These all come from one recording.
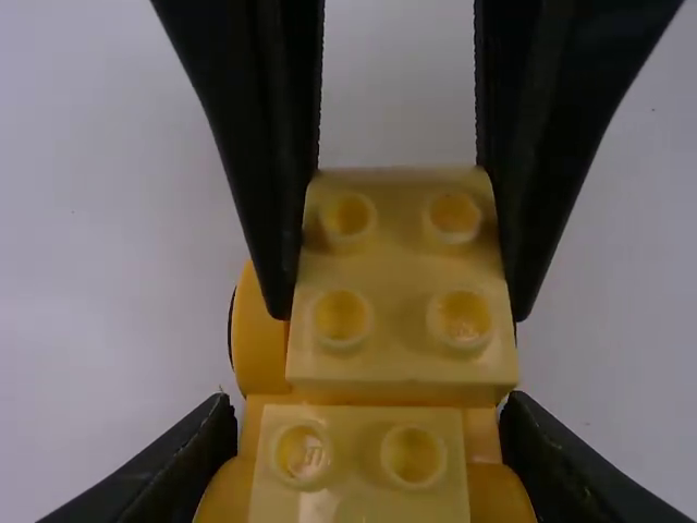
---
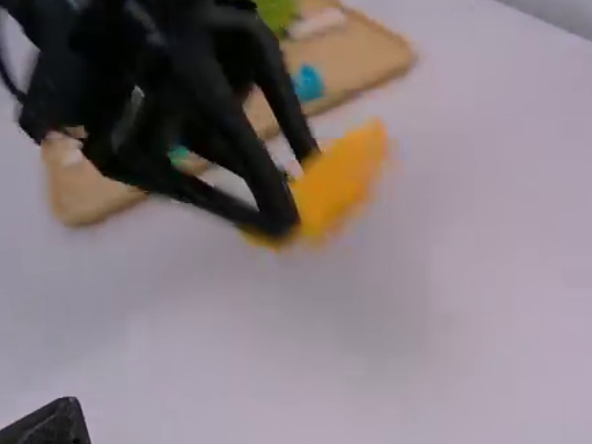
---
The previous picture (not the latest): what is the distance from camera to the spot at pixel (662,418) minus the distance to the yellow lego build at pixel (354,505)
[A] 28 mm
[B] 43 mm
B

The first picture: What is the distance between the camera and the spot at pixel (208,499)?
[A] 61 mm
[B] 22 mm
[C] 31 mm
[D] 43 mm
A

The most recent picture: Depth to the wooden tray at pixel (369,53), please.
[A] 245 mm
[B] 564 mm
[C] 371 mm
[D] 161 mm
B

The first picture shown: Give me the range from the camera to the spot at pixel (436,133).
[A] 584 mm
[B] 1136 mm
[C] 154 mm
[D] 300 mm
C

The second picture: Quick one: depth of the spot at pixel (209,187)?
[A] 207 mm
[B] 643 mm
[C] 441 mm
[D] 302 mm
A

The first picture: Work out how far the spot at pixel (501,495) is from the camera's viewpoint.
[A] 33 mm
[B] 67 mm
B

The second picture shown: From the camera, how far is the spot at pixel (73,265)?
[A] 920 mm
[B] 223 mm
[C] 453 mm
C

